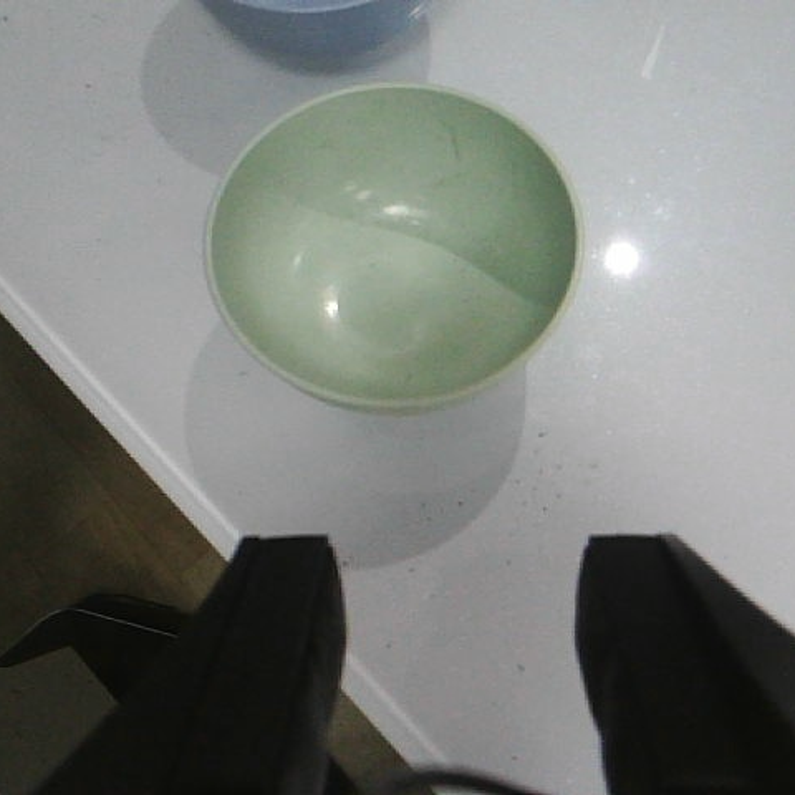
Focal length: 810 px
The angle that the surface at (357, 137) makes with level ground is 63 degrees.
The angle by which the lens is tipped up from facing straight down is 21 degrees.
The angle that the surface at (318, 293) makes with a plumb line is 63 degrees.
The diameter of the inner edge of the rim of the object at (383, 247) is 0.122 m.
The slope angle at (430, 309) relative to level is 9 degrees.
